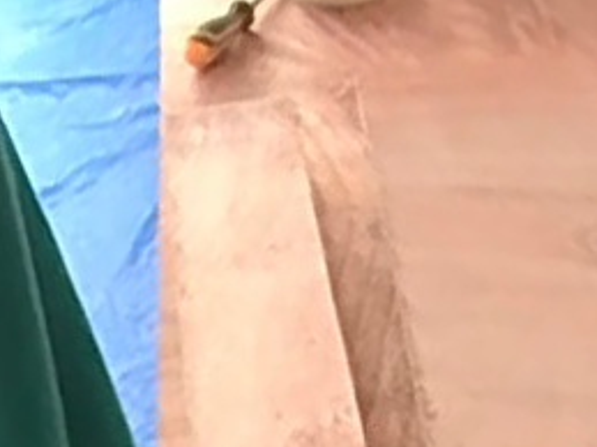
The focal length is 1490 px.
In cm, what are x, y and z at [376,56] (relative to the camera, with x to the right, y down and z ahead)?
(6.7, -14.3, 128.4)

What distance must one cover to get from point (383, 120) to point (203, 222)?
0.20 metres

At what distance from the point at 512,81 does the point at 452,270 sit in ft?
0.82

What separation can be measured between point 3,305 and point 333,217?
809mm

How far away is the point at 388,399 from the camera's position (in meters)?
0.93

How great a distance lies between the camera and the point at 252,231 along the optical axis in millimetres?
1023

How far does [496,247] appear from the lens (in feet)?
3.30

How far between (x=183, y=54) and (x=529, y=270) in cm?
43.8

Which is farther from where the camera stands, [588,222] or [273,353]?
[588,222]

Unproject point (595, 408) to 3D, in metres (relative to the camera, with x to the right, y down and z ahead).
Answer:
(0.173, 0.109, 0.885)

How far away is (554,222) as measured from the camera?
1.01m

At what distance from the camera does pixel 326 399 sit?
0.89m

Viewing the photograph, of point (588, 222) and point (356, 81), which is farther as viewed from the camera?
point (356, 81)

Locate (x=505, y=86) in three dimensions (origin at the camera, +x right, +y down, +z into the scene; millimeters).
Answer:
(162, -108, 1185)

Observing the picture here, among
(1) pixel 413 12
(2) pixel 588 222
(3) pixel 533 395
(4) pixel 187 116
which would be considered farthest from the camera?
(1) pixel 413 12

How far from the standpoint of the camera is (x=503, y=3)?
1.35 meters

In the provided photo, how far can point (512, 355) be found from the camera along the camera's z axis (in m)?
0.93

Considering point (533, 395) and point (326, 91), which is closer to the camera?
point (533, 395)

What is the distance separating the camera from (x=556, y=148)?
1.06 meters

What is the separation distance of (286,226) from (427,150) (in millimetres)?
152

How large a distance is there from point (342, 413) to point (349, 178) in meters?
0.30

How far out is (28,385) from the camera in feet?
0.97

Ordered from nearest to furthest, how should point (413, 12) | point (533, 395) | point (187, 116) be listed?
point (533, 395) → point (187, 116) → point (413, 12)
